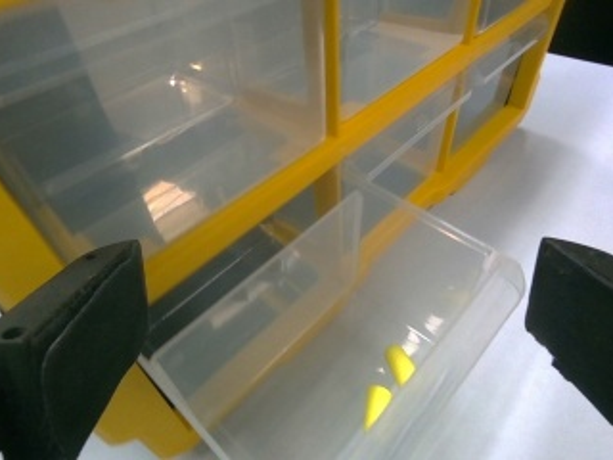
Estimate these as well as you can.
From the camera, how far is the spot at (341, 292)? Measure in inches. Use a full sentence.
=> The spot at (341, 292) has a depth from the camera of 9.2 inches.
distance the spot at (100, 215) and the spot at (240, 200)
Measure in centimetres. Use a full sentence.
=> The direct distance between the spot at (100, 215) and the spot at (240, 200) works out to 5.4 centimetres.
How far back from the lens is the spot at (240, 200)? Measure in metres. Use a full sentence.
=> The distance between the lens and the spot at (240, 200) is 0.161 metres.
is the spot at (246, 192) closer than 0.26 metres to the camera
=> yep
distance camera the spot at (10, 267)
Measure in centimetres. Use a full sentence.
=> Seen from the camera, the spot at (10, 267) lies at a depth of 9.8 centimetres.
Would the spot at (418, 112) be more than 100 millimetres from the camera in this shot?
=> yep
